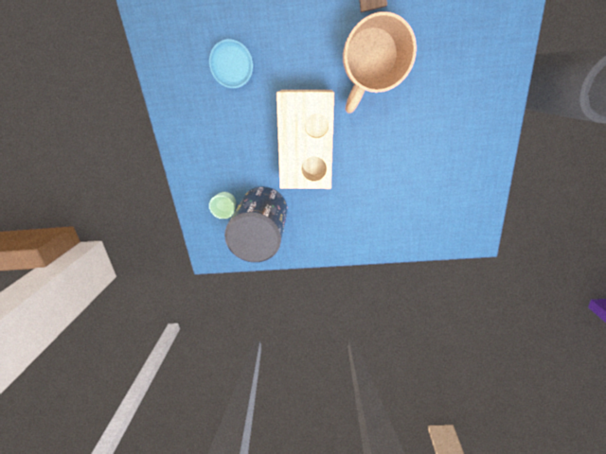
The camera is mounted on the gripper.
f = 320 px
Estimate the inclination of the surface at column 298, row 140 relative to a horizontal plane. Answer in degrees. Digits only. 0
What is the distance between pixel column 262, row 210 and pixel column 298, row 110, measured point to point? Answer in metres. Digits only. 0.13
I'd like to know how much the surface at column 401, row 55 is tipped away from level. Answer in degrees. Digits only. 85
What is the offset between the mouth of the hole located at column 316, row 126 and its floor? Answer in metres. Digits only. 0.01
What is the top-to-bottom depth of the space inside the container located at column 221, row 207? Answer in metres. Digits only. 0.02
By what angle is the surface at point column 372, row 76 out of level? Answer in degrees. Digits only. 0
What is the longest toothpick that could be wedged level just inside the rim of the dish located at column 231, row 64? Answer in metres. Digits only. 0.05
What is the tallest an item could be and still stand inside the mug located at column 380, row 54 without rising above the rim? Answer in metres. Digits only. 0.07
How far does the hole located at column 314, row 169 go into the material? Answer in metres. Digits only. 0.03
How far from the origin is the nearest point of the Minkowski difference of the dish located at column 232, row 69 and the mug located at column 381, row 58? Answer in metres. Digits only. 0.12
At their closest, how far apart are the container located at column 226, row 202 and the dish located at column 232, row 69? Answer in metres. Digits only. 0.15
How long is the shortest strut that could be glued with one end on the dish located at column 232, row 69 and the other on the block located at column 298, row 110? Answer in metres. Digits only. 0.04
